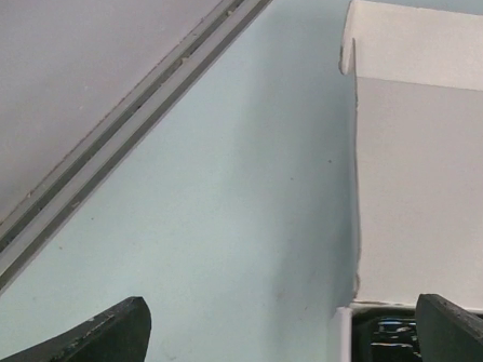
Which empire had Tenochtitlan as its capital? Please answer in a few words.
The Aztec Empire.
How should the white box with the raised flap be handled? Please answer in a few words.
Gently, without bending the flap.
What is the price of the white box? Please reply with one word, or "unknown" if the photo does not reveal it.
Unknown
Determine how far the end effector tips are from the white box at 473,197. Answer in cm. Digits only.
25.8
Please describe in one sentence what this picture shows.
The picture shows an open white box containing something dark and shiny, resting on a pale bluish surface beside a long grey strip, with two dark gripper fingers at the lower edge.
